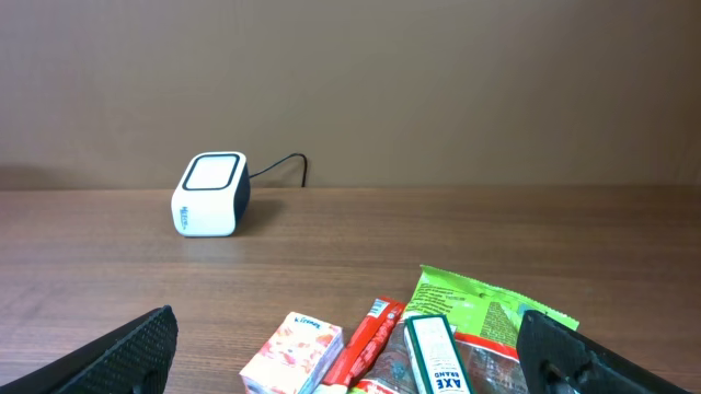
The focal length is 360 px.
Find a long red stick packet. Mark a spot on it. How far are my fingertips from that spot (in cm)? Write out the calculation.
Where the fingertips would meet: at (346, 326), depth ≈ 9.5 cm
Long red stick packet: at (354, 362), depth ≈ 28.1 cm
Forward = object depth − fingertip depth = 28.1 − 9.5 = 18.6 cm
Right of the fingertips ≈ 0.6 cm
Down from the fingertips ≈ 9.8 cm
Distance = √(forward² + right² + down²) = √(18.6² + 0.6² + 9.8²) = 21.0 cm
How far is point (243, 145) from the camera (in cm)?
62.7
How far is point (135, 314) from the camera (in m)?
0.37
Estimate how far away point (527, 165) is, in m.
0.59
